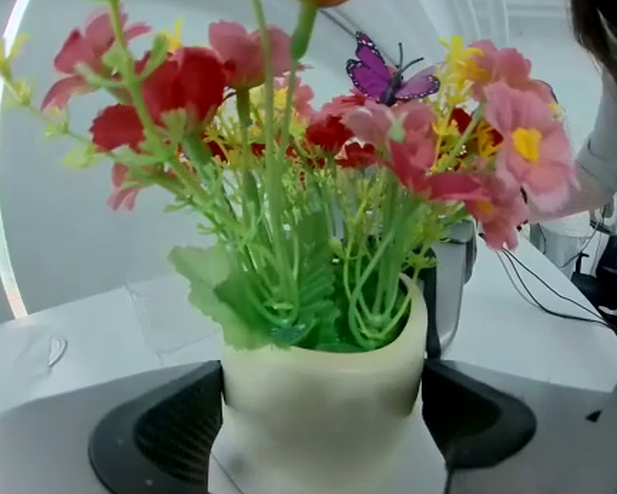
**Depth to the cream pot at 322,375, please.**
59 mm from the camera.

**Guess how far point 277,352 is from the lens.**
Looks like 65 mm.

**Find which of point 297,393 and point 459,272 lies farther from the camera.**
Point 459,272 is further away.

**For this image, determine the depth of point 267,275.**
Its depth is about 74 mm.

**How far is the cream pot at 322,375 from point 398,252?**
They're about 52 mm apart.

**How far is point 267,275 from point 459,272?**
Roughly 134 mm in a straight line.

**How far away does point 413,318 sit from the point where this was shot?**
Point 413,318 sits about 78 mm away.

**Estimate depth: point 398,252.**
The depth is 79 mm.

